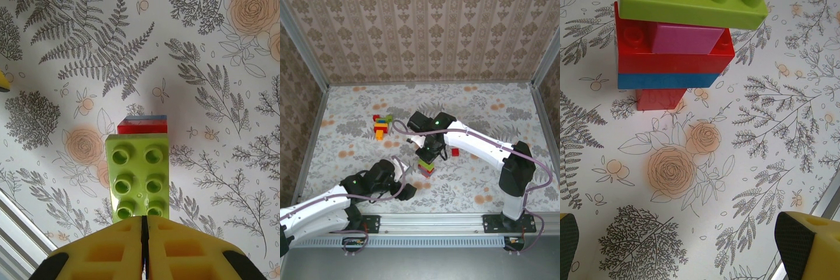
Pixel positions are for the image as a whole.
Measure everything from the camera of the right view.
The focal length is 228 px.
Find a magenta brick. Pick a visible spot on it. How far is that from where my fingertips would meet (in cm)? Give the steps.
Where the fingertips would meet: pixel (675, 223), depth ≈ 9.4 cm
Magenta brick: pixel (687, 40), depth ≈ 10.6 cm
Ahead = object depth - fingertip depth = 10.6 - 9.4 = 1.2 cm
Right of the fingertips ≈ 0.6 cm
Down from the fingertips ≈ -8.1 cm
Distance = √(ahead² + right² + down²) = √(1.2² + 0.6² + (-8.1)²) = 8.2 cm
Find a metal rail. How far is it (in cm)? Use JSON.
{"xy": [839, 199], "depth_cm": 20.9}
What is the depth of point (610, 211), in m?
0.161
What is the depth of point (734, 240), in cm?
17.7
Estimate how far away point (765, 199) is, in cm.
19.2
